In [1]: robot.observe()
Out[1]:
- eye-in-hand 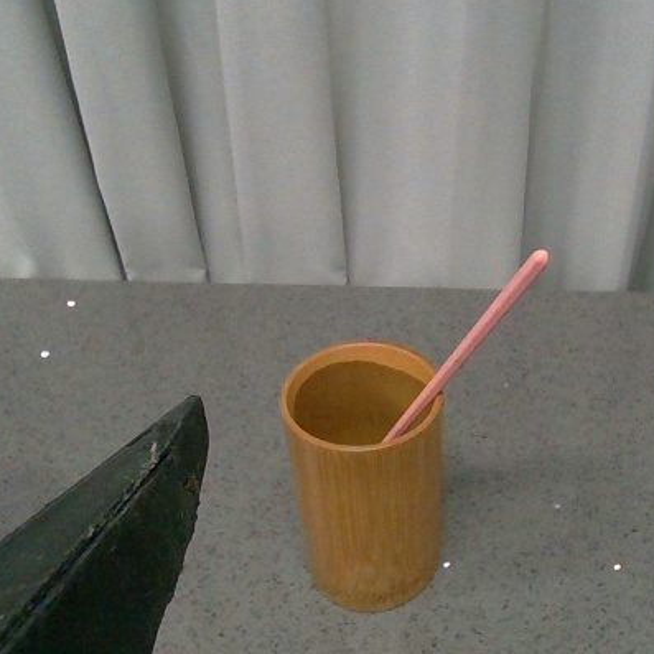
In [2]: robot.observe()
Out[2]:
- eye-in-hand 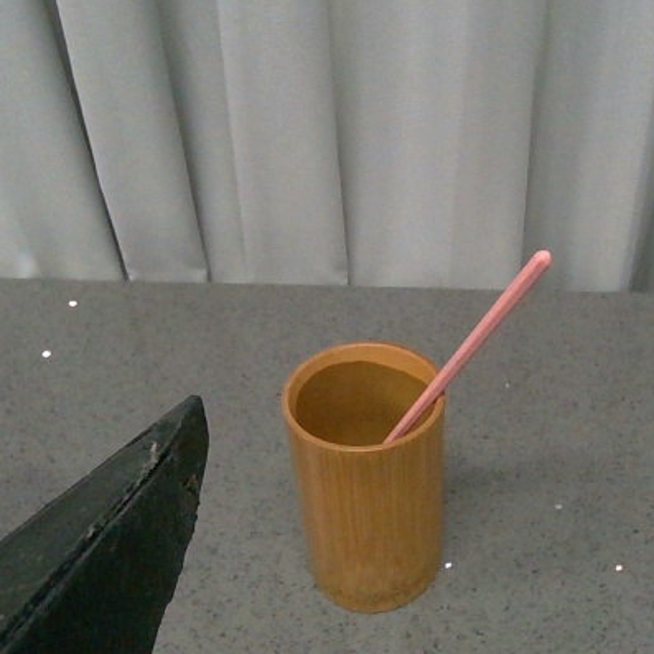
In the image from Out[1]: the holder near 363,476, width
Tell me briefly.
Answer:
Somewhere near 74 mm.
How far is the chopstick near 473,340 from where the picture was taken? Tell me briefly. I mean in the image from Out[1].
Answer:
About 300 mm from the camera.
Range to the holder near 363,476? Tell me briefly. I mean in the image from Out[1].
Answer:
Somewhere near 301 mm.
